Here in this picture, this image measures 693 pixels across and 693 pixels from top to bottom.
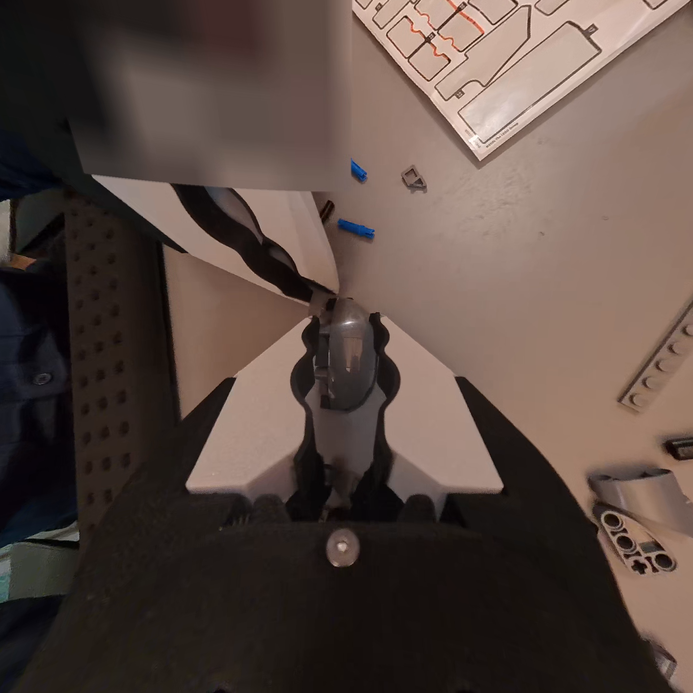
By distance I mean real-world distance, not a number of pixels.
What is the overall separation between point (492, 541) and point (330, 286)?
0.12 m

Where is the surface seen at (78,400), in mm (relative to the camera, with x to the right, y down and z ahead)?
(-209, 43, 228)

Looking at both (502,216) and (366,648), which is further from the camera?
(502,216)

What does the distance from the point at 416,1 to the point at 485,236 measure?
147 mm

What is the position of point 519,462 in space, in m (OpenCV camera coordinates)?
(0.040, 0.027, 0.068)

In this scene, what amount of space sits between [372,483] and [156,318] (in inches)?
7.60

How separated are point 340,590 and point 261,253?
13.3 centimetres

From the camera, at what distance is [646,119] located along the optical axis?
0.412ft

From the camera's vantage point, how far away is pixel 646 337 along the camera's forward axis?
0.12 meters

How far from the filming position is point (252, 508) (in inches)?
2.56

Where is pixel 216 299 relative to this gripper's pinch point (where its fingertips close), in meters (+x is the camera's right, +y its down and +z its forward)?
(-0.095, -0.020, 0.058)

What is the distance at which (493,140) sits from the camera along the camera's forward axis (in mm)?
146

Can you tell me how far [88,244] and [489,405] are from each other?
0.32 meters

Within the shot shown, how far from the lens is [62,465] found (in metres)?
0.30

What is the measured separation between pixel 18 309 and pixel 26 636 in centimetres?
28.1

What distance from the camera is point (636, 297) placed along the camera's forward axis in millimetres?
122

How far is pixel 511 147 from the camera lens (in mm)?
145

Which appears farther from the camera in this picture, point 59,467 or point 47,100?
point 59,467

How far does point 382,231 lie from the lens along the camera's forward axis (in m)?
0.17

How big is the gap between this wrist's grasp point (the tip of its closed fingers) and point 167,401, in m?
0.15

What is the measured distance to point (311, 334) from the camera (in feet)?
0.40

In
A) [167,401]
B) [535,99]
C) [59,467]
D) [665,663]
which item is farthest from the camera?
[59,467]

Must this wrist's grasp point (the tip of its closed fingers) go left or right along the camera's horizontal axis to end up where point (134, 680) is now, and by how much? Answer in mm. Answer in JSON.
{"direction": "left", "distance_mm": 27}

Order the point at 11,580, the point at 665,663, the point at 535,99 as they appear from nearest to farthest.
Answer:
the point at 665,663
the point at 535,99
the point at 11,580

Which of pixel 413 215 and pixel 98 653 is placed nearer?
pixel 98 653

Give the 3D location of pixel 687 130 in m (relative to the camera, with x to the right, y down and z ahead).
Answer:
(0.141, -0.089, 0.120)

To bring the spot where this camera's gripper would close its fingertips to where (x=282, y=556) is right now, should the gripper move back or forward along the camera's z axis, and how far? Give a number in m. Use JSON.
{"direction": "back", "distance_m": 0.104}
